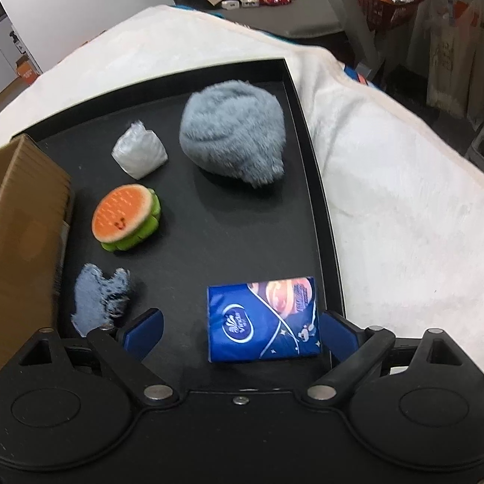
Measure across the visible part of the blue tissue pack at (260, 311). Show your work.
True size ~ 5.1 cm
Endpoints: (258, 282), (265, 360)
Apparent size = sqrt((265 - 258)**2 + (360 - 282)**2) = 78 px
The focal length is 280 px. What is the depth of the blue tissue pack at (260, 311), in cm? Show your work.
Distance = focal length * true size / apparent size = 280 * 5.1 / 78 = 18.3 cm
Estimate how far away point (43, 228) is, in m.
0.195
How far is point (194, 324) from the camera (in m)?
0.197
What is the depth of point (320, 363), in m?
0.175
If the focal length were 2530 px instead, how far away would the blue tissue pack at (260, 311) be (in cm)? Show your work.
Distance = focal length * true size / apparent size = 2530 * 5.1 / 78 = 165.4 cm
